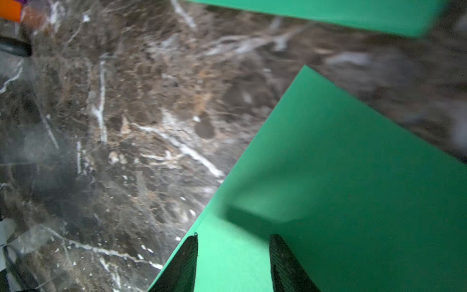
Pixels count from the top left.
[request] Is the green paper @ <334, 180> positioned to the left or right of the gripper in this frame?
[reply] Right.
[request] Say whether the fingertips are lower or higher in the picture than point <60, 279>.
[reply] Higher.
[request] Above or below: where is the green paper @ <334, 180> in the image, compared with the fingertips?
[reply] Above.
